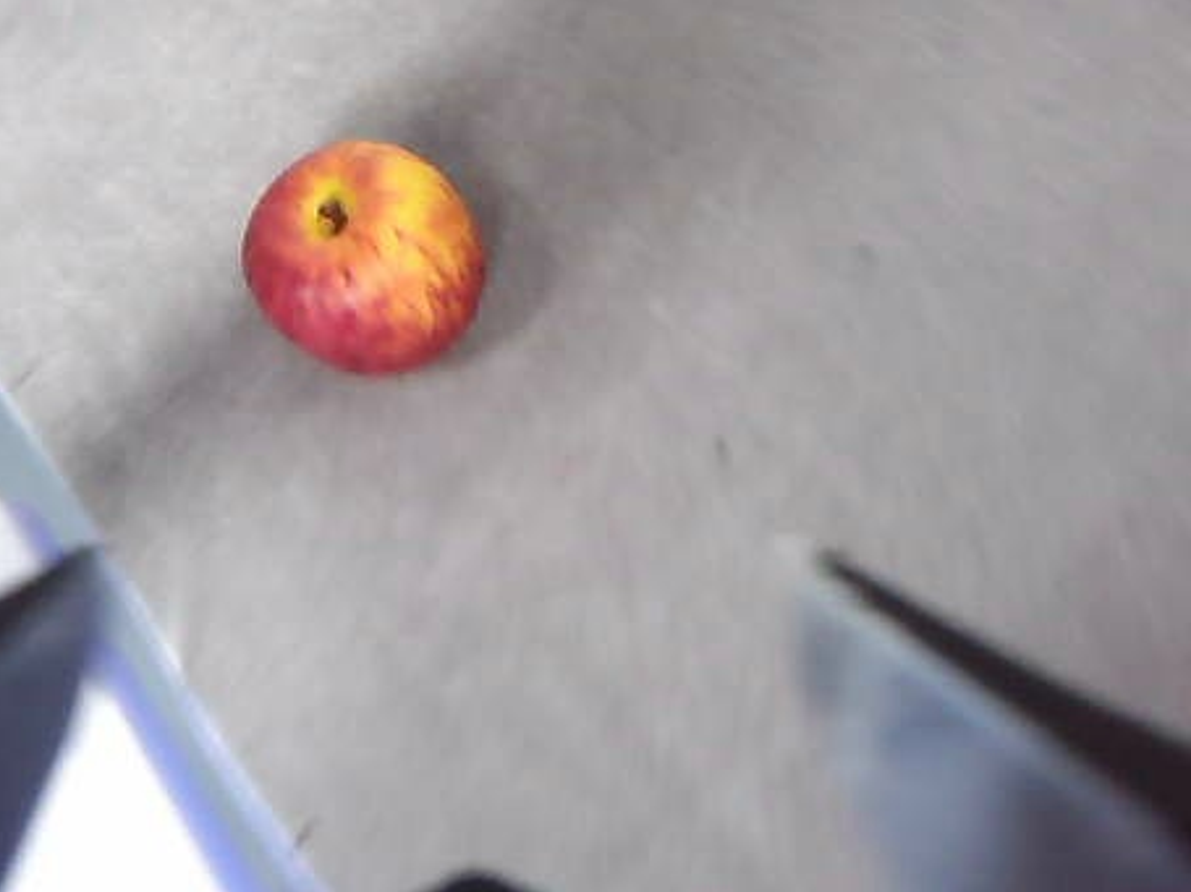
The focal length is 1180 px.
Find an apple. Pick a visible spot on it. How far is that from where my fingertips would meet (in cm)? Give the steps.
Where the fingertips would meet: pixel (459, 574), depth ≈ 13.4 cm
Apple: pixel (362, 244), depth ≈ 36.3 cm
Forward = object depth - fingertip depth = 36.3 - 13.4 = 22.9 cm
Right of the fingertips ≈ -3.0 cm
Down from the fingertips ≈ -5.8 cm
Distance = √(forward² + right² + down²) = √(22.9² + (-3.0)² + (-5.8)²) = 23.8 cm
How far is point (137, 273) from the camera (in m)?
0.481
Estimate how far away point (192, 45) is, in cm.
50.9
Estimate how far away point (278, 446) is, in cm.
42.6
